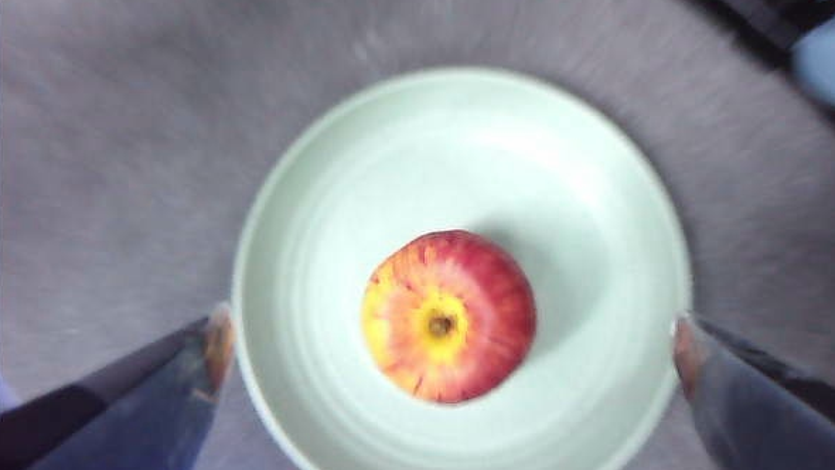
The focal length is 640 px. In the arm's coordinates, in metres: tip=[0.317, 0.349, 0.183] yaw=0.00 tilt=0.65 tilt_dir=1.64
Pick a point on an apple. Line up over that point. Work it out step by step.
Apple: at (450, 314)
Going straight down, the gripper lands at: (467, 352)
Error right in the picture ≈ -0.007 m
Error up in the picture ≈ 0.013 m
Picture right, in the arm's axes = (cos(yaw), sin(yaw)) = (cos(0.00), sin(0.00)) = (1.000, 0.000)
Picture up, in the arm's axes = (-sin(yaw), cos(yaw)) = (0.000, 1.000)
Move = error right · picture right + error up · picture up = -0.007 · (1.000, 0.000) + 0.013 · (0.000, 1.000) = (-0.007, 0.013) m
Goal = tip + move = (0.317, 0.349) + (-0.007, 0.013) = (0.310, 0.362) m
Length of the move = √((-0.007)² + 0.013²) = 0.015 m
Lined up before moving (within 0.02 m)? 0.015 < 0.02, so yes
